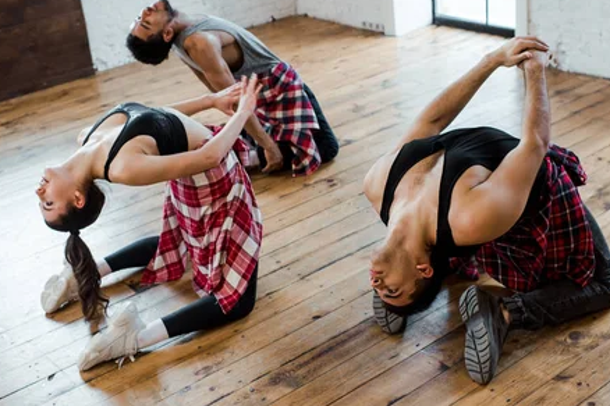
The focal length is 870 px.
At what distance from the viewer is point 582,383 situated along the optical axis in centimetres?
247

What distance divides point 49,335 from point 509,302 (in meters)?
1.58

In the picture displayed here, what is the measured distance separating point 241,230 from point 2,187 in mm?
1908

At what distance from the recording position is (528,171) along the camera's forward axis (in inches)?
90.1

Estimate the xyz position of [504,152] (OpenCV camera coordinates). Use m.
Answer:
(0.57, -0.14, 2.49)

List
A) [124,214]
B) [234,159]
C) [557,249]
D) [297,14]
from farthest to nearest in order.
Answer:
1. [297,14]
2. [124,214]
3. [234,159]
4. [557,249]

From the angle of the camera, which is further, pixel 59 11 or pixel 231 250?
pixel 59 11

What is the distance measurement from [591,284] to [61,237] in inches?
86.8

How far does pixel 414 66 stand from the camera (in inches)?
210

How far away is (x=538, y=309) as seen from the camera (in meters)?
2.68

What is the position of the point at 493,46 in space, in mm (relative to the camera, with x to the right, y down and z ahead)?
(1180, -980, 5459)

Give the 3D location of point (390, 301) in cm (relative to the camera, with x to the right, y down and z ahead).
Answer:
(23, 27, 238)

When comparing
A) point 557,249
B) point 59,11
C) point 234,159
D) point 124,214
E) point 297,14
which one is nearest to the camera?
point 557,249

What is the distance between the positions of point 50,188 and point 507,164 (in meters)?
1.44

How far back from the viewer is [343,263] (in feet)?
10.7

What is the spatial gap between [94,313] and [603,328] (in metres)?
1.71

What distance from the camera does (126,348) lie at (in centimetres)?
283

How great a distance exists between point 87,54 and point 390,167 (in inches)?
155

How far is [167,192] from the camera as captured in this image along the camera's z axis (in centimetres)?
319

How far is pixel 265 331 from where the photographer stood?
292cm

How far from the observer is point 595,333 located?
8.80ft

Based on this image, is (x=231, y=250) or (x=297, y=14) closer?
(x=231, y=250)

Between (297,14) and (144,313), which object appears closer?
(144,313)
